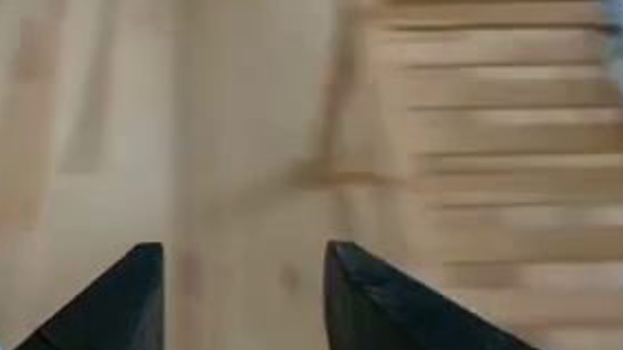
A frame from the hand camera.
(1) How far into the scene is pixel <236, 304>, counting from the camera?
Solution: It's roughly 17.9in from the lens.
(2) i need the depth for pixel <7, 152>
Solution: Its depth is about 19.8in.
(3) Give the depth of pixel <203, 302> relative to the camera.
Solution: It's roughly 17.7in from the lens.
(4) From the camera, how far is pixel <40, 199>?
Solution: I'd estimate 19.0in.
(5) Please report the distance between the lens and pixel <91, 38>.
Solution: Roughly 22.9in.
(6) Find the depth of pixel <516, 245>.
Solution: I'd say 11.9in.
